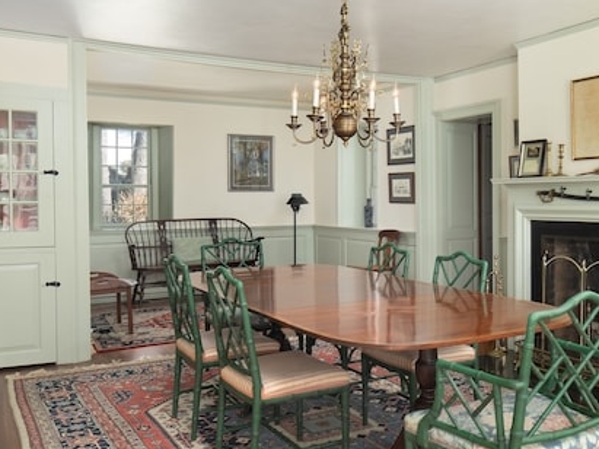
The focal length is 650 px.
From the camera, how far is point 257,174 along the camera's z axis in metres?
8.34

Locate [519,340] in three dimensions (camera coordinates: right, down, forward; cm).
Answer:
(173, 91, 501)

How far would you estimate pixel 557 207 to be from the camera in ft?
14.5

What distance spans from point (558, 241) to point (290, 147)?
180 inches

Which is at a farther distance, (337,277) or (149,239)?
(149,239)

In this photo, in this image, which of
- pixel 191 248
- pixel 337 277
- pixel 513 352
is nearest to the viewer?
pixel 337 277

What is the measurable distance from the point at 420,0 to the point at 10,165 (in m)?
3.01

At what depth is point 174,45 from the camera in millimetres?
5077

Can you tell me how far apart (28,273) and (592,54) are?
13.6 feet

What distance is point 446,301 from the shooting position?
296 centimetres

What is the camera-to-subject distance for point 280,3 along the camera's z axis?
13.1ft

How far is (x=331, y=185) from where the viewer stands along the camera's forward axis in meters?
8.16

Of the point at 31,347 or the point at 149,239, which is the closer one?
the point at 31,347

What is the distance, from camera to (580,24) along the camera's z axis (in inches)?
166

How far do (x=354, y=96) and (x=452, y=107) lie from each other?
10.0ft

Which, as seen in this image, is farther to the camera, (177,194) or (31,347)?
(177,194)

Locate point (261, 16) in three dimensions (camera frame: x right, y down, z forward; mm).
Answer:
(-241, -1344, 4260)

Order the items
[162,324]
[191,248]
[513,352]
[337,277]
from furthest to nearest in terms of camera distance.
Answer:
1. [191,248]
2. [162,324]
3. [513,352]
4. [337,277]

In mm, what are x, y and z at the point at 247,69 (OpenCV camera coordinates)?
(-440, -1323, 5627)

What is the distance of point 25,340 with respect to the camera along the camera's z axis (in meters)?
4.82

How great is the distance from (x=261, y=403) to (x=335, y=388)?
1.10ft

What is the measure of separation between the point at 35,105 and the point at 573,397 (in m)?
4.02

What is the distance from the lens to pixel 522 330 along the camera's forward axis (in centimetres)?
234
